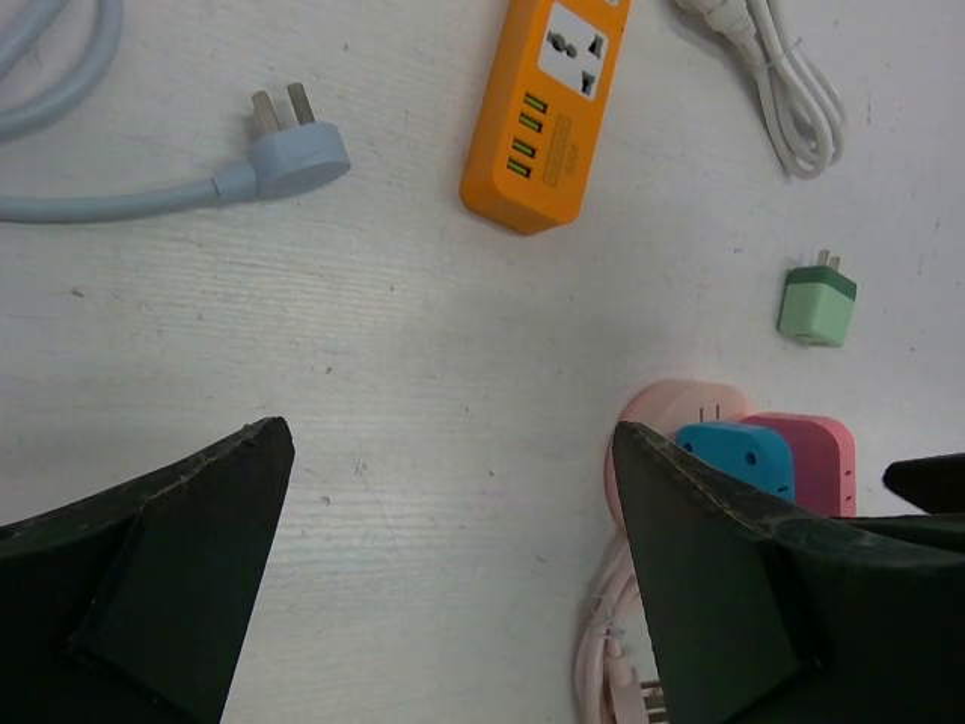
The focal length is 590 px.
**Grasp planning: width of the small green adapter seen at (819, 293)?
Options: 5 centimetres | 2 centimetres**
5 centimetres

**What's the distance to the orange power strip seen at (540, 116) from the camera position?
Options: 26 centimetres | 57 centimetres**
26 centimetres

**Give an estimate of the overall length of the small green adapter seen at (819, 293).
Options: 43 centimetres | 12 centimetres | 23 centimetres | 6 centimetres**
6 centimetres

**Say which is more distant from the camera: the small green adapter seen at (819, 293) or the pink round socket seen at (668, 406).
Options: the pink round socket | the small green adapter**
the small green adapter

